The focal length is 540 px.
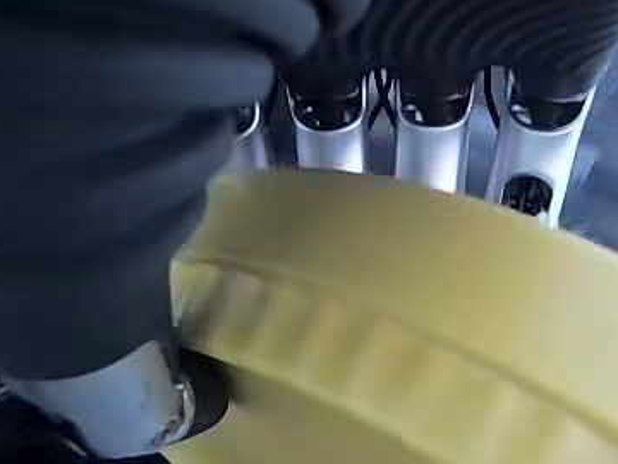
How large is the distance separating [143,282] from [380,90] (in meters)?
0.091

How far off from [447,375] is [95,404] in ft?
0.183

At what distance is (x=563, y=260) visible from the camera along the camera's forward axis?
0.080 meters

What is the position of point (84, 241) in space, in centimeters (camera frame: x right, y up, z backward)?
(-2.6, -0.1, -6.7)

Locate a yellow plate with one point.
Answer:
(538, 425)

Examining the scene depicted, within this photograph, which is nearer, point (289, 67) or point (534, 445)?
point (534, 445)

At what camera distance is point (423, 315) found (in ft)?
0.253

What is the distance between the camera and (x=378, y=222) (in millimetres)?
90

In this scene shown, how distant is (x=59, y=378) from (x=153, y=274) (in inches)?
0.83

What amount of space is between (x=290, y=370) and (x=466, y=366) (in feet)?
0.091

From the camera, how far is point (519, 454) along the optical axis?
0.225 feet

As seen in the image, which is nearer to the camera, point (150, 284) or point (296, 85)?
point (150, 284)

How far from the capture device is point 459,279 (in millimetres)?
79

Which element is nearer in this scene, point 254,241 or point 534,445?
point 534,445

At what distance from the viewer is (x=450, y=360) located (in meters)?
0.074

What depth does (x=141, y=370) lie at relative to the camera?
0.284 feet

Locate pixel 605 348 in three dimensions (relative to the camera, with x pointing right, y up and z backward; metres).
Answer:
(0.043, -0.017, -0.073)

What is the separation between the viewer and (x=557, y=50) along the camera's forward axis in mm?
87
